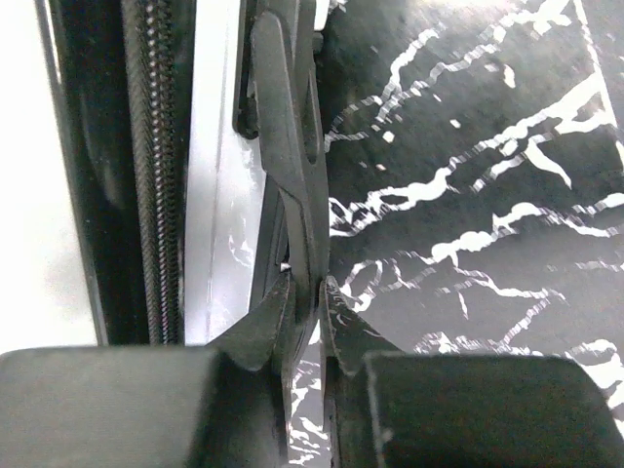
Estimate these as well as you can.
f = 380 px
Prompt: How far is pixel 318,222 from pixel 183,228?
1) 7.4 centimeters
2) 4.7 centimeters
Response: 2

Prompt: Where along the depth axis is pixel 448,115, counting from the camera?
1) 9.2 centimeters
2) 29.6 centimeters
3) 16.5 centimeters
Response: 3

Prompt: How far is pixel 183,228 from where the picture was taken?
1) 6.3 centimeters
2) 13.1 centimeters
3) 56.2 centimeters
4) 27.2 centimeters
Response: 2

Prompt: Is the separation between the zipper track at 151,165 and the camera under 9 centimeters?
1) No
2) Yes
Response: 1

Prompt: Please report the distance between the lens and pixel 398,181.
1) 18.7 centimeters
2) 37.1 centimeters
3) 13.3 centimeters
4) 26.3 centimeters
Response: 1

